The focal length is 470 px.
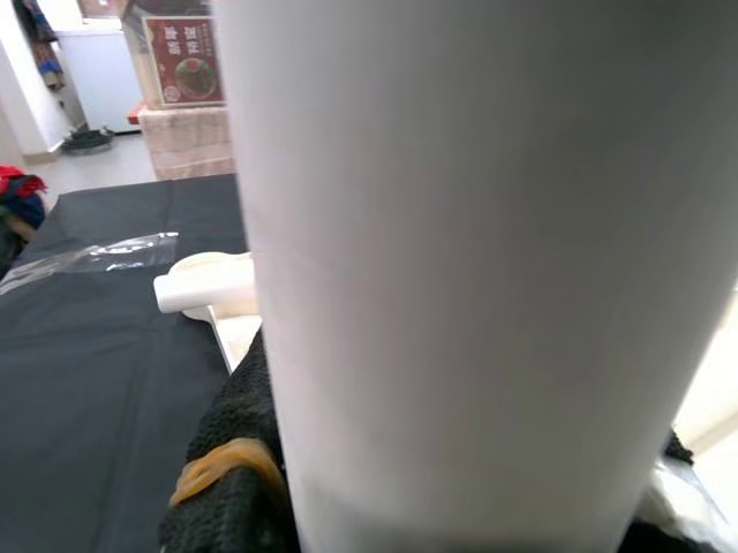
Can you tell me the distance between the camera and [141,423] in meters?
0.273

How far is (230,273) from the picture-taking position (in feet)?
1.014

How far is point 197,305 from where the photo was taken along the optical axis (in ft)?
1.007

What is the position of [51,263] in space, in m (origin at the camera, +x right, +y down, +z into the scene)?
(-0.295, -0.002, 0.425)

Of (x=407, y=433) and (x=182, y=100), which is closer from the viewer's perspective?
(x=407, y=433)

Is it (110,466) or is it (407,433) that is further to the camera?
(110,466)

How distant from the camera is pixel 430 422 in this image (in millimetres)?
61

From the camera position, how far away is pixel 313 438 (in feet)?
0.219

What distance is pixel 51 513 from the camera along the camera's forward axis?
0.228 meters

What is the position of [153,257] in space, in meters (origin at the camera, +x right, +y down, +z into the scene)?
(-0.203, -0.008, 0.432)

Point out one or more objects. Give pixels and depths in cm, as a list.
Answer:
- leg (460, 264): 5.5 cm

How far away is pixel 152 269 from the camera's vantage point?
414 mm

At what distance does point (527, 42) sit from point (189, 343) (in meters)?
0.328

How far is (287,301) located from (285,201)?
0.014 meters

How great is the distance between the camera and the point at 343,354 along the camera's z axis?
0.200 ft

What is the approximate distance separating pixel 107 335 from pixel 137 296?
4.8cm

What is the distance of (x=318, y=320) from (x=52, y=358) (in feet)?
1.116

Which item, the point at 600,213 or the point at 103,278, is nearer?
the point at 600,213
